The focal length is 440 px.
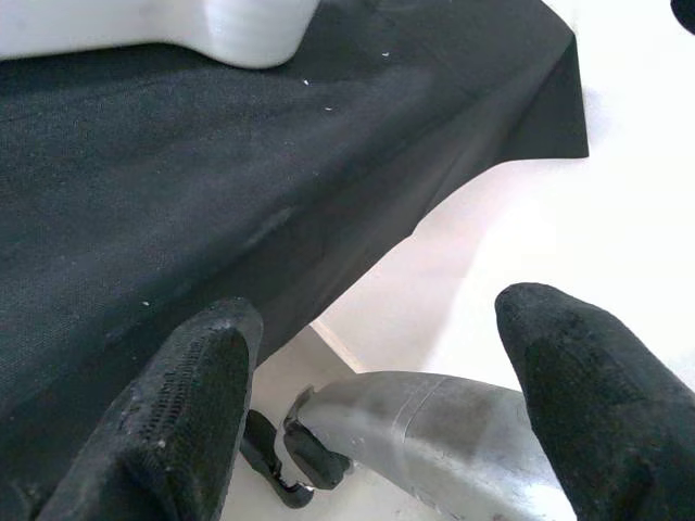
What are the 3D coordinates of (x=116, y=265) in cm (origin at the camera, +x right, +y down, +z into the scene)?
(-6.8, 0.1, 12.7)

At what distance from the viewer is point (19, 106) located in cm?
14.2

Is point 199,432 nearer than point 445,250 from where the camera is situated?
Yes

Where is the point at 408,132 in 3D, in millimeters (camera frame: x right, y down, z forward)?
(27, -65, 223)

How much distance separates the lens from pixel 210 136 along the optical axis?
170 millimetres

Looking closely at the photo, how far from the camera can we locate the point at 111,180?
5.50 inches

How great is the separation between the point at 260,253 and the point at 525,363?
9.9 cm

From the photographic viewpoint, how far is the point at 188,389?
0.068m

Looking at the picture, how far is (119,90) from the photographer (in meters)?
0.165

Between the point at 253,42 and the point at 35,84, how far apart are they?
0.266ft

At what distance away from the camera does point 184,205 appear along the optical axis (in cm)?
14.7

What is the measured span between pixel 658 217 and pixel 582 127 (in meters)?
0.107

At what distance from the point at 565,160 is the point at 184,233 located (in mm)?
390

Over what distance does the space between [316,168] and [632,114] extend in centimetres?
32.6

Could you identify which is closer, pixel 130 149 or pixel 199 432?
pixel 199 432

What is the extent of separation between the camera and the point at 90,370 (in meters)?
0.115

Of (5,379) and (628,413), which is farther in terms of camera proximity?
(5,379)

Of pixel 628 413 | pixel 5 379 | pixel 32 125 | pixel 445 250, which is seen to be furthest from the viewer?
pixel 445 250

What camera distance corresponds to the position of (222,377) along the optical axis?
0.249 feet

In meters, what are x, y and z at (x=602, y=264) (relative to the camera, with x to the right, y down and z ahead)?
(0.251, 0.002, 0.450)

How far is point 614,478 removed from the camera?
0.063 meters

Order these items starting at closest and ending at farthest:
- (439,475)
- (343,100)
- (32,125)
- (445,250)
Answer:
(32,125) < (343,100) < (439,475) < (445,250)

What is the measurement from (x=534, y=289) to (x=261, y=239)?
9.5 centimetres
